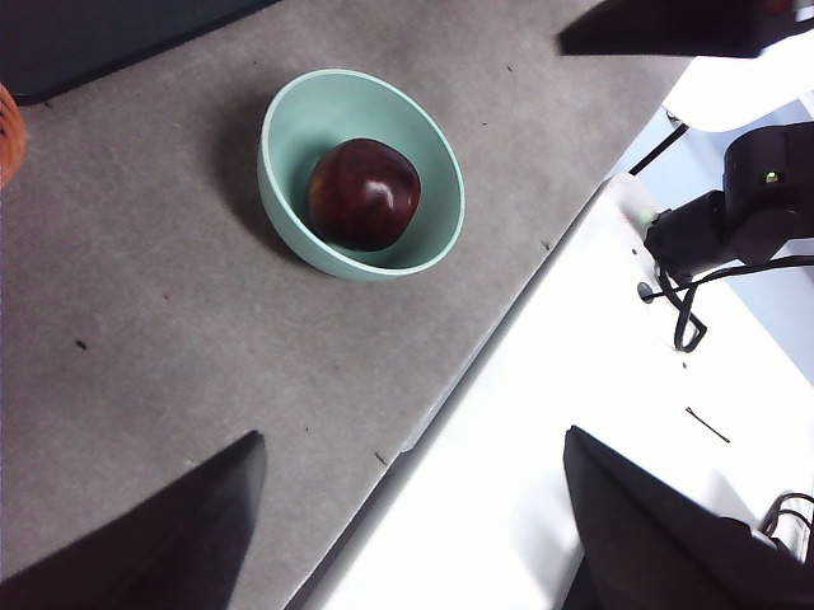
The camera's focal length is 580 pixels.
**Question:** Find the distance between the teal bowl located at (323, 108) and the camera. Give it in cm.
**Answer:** approximately 33.0 cm

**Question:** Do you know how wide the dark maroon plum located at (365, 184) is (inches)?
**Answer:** approximately 2.3 in

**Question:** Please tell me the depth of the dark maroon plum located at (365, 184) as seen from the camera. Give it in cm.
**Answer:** approximately 30.1 cm

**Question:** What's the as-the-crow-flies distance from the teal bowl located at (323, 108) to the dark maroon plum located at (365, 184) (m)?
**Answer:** approximately 0.063 m

